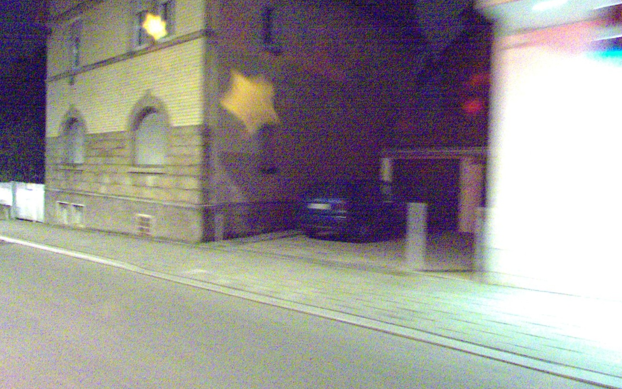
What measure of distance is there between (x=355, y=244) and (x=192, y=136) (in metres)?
4.35

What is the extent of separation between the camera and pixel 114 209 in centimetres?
1245

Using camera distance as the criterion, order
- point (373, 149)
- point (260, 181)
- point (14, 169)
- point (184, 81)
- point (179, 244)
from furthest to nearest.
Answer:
point (14, 169), point (373, 149), point (260, 181), point (184, 81), point (179, 244)

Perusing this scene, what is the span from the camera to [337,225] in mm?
9816

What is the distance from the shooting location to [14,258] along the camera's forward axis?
8.38 m

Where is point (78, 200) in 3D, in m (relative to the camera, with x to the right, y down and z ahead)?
(-7.32, 0.19, 13.93)

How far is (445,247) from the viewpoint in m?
8.91

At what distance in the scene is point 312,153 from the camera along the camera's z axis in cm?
1294

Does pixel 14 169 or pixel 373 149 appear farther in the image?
pixel 14 169

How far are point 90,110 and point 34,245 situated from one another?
4918 millimetres

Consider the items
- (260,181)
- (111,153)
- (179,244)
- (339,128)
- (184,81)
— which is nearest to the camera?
(179,244)

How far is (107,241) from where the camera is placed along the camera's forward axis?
9.97 m

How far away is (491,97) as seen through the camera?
2210 cm

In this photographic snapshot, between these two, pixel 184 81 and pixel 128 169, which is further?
pixel 128 169

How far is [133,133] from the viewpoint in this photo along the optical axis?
1203 centimetres

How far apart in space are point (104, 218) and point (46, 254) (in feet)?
13.1

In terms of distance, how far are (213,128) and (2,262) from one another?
480 centimetres

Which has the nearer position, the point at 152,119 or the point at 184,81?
the point at 184,81

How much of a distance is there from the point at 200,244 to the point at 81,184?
261 inches

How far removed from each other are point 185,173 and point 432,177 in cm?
709

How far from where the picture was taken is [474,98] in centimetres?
2392

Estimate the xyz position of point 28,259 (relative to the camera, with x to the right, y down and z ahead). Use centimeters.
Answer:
(-531, 118, 832)

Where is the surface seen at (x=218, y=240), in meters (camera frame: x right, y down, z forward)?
(-2.08, 0.99, 10.02)
